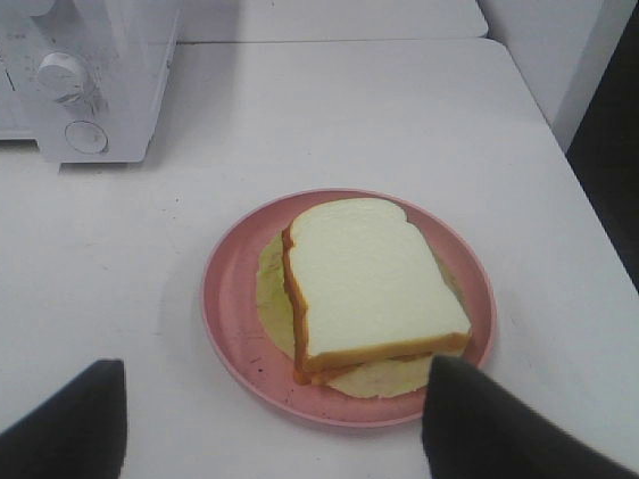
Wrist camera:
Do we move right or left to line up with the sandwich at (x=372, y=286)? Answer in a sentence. Relative to the end effector, the sandwich at (x=372, y=286) falls on the right.
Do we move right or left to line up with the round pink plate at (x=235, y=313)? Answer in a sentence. Relative to the end effector, the round pink plate at (x=235, y=313) falls on the left.
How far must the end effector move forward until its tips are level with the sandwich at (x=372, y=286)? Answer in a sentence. In the pointing direction, the distance still to close between the jaws and the sandwich at (x=372, y=286) is 9.4 inches.
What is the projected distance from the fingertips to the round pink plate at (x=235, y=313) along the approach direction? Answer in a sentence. Only counting the approach direction, the round pink plate at (x=235, y=313) is forward of the fingertip plane by 10.7 inches.
